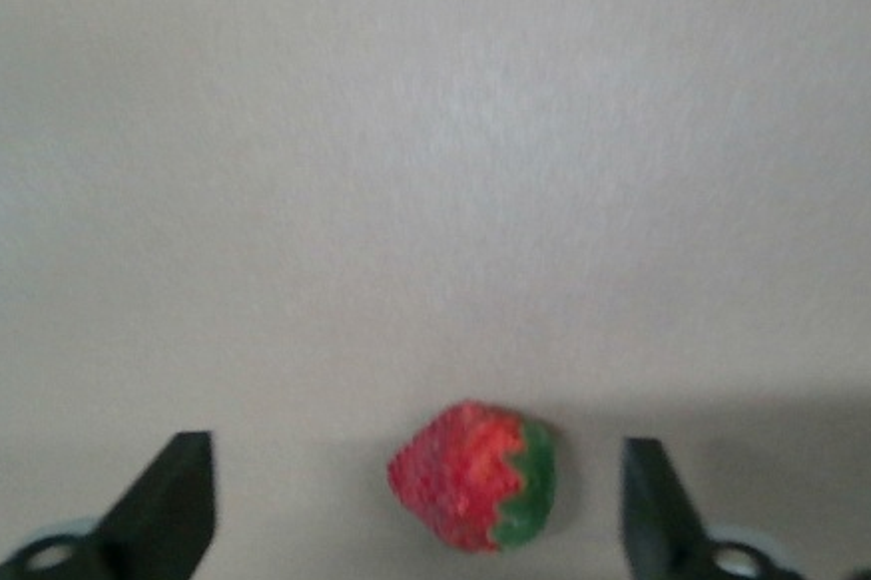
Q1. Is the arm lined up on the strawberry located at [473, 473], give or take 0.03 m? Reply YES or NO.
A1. YES.

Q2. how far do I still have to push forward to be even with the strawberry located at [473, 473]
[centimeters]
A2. 1.1 cm.

